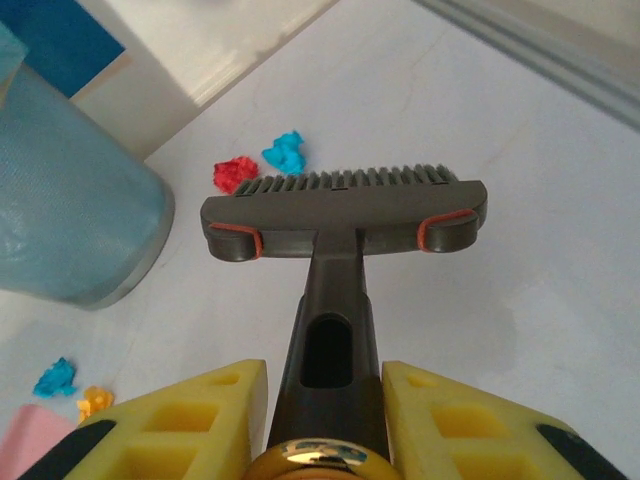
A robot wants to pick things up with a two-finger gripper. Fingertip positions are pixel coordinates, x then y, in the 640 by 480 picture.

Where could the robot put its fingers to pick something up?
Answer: [[55, 415], [63, 348]]

